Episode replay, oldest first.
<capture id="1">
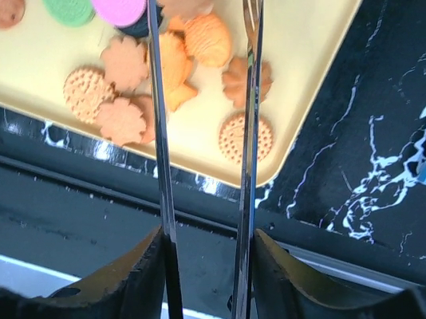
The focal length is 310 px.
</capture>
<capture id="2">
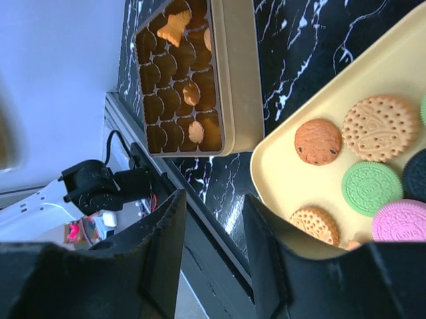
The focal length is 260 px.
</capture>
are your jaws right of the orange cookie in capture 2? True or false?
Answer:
False.
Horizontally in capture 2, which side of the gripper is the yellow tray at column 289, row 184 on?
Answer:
right
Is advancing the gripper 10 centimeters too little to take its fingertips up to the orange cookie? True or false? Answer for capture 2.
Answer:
False.
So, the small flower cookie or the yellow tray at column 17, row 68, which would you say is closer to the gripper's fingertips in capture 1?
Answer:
small flower cookie
